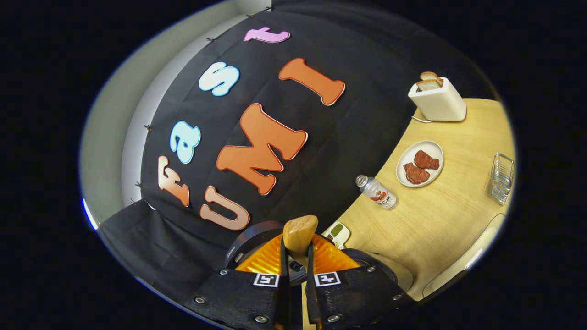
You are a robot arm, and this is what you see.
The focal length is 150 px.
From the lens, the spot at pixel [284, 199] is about 27.4 in away.
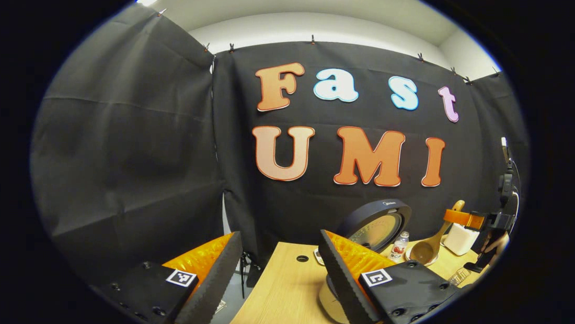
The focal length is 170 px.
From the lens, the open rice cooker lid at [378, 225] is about 13.9 in away.
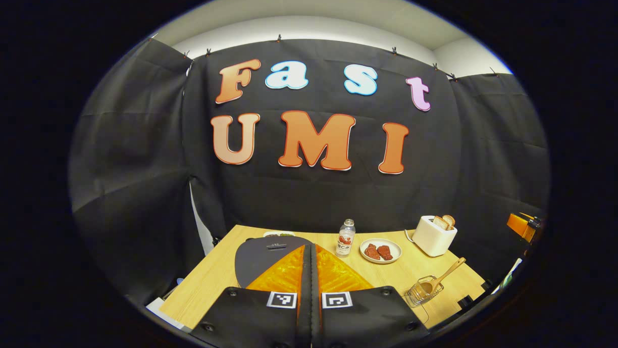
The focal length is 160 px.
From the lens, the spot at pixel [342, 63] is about 27.1 in away.
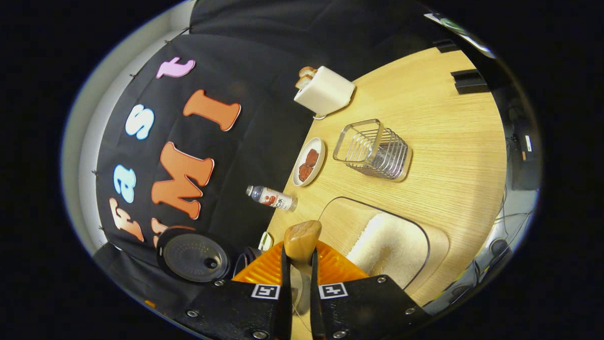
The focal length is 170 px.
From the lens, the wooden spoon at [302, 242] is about 4.0 in away.
